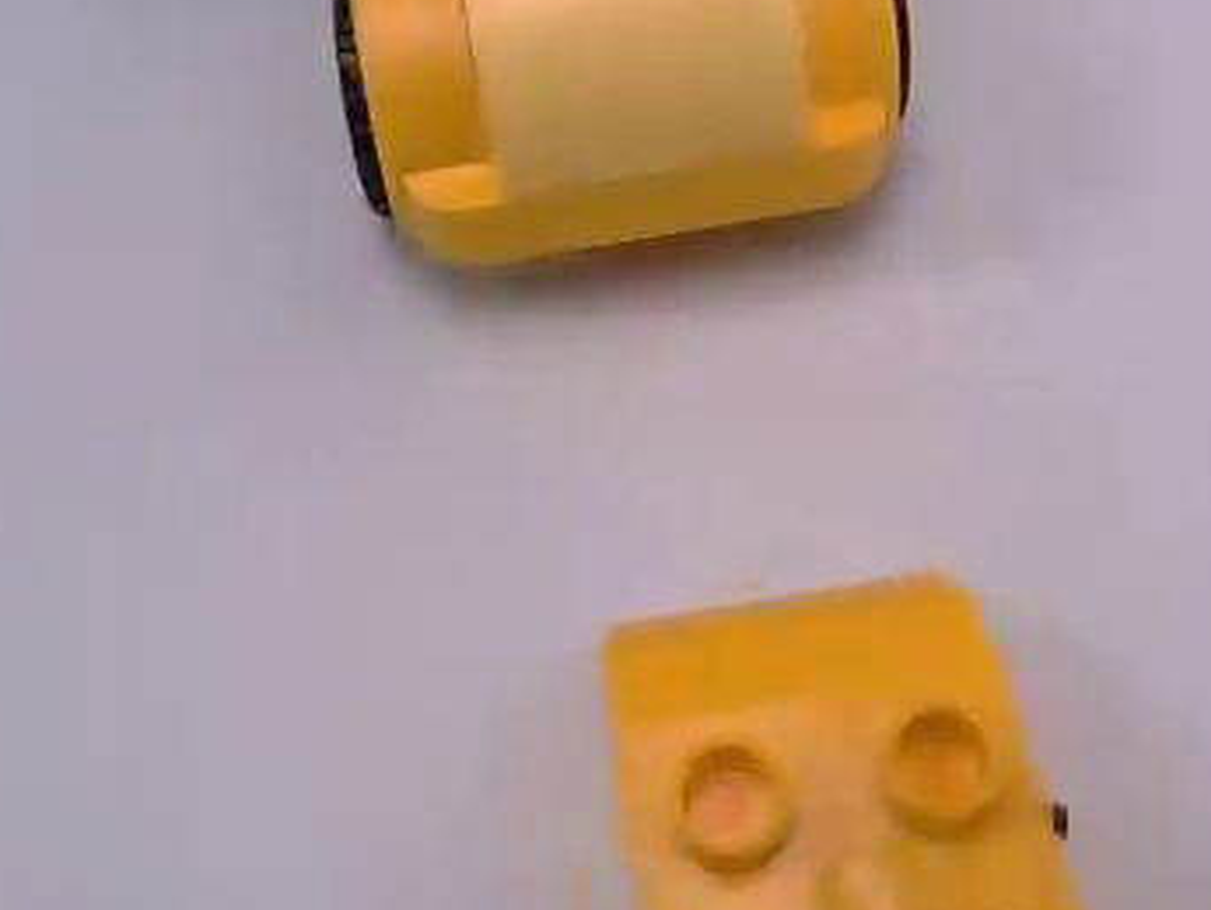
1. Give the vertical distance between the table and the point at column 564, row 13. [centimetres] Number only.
3.5
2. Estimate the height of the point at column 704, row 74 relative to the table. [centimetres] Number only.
2.9
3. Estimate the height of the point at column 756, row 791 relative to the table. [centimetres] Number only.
2.3
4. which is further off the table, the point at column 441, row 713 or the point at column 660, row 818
point at column 660, row 818
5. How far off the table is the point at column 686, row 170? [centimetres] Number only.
2.0
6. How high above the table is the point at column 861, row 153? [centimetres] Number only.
1.6
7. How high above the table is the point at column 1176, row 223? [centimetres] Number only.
0.0
